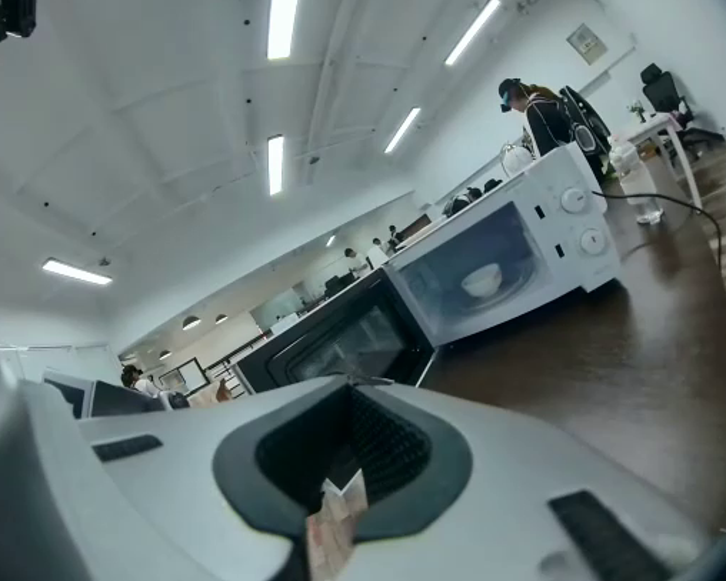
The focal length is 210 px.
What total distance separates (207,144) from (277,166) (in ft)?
3.61

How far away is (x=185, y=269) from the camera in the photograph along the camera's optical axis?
129.31 inches

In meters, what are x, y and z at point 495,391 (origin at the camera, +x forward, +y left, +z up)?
(0.290, -0.200, -0.156)

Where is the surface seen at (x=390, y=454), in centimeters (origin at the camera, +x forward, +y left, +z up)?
(7.8, -1.2, -6.8)

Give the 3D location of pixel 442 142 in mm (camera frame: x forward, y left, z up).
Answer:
(3954, -1781, 3200)

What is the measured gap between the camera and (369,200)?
15.627 ft

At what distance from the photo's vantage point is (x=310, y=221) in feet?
13.93

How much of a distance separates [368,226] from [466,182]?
8.212 ft

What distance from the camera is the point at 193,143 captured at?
2010 mm

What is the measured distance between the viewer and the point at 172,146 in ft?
6.01

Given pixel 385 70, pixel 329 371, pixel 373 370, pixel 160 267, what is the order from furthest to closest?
pixel 160 267 > pixel 385 70 > pixel 373 370 > pixel 329 371

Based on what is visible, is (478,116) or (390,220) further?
(390,220)

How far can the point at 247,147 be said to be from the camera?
2645 millimetres

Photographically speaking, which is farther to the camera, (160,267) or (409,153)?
(409,153)

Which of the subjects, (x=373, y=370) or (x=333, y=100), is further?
(x=333, y=100)

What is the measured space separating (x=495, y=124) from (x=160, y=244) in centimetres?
661.2

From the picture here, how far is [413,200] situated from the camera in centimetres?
543.5

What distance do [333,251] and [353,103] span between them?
3.15m

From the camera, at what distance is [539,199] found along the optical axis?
0.29 metres

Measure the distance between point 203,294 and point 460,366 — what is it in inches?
172.42

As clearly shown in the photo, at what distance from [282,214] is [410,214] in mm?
3252

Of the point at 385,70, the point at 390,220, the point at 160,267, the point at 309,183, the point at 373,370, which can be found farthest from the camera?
the point at 390,220

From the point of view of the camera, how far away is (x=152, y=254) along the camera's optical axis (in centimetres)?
295.7
